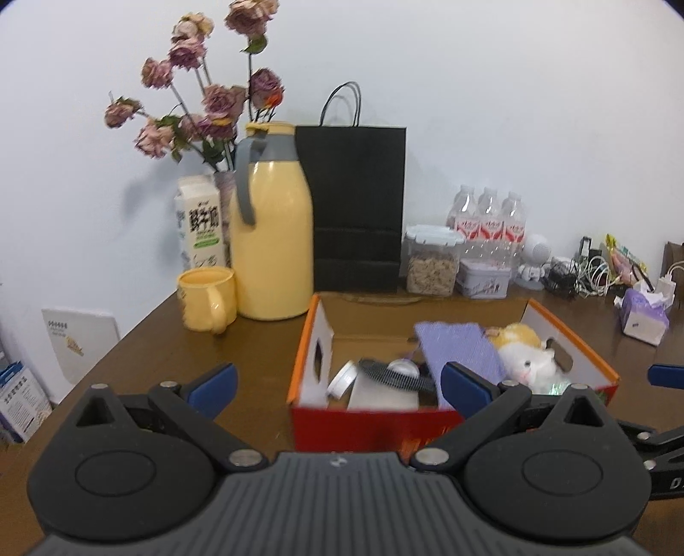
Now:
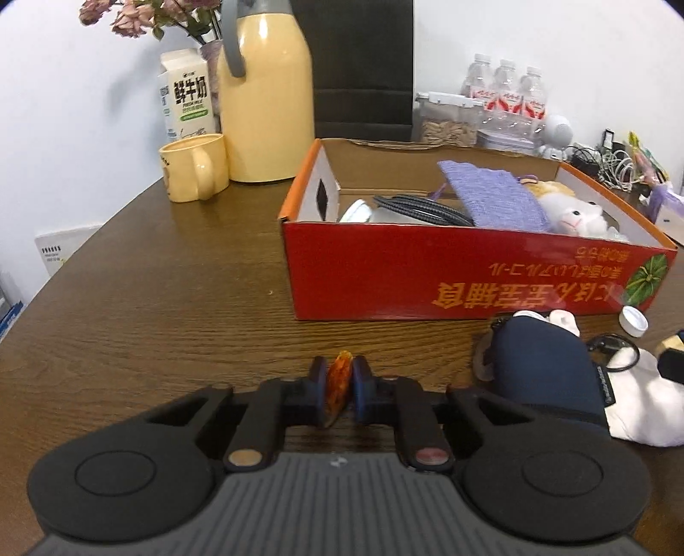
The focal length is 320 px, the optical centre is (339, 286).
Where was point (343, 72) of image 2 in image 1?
[340, 213]
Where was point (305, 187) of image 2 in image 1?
[306, 357]
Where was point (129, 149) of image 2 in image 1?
[141, 253]
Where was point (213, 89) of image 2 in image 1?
[224, 218]
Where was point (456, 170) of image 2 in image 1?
[428, 333]
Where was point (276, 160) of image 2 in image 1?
[279, 301]
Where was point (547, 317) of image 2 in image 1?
hidden
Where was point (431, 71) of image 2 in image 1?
[420, 203]
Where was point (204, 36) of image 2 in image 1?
[218, 165]
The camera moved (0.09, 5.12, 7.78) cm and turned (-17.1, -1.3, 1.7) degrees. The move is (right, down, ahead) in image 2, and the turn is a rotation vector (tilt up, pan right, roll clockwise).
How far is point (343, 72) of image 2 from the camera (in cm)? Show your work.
In image 1: (340, 213)
Lens distortion: too large to triangulate
Depth by eye ≈ 45.7 cm
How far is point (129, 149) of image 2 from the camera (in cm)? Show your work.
In image 1: (141, 253)
Lens distortion: too large to triangulate
Depth by eye ≈ 61.5 cm
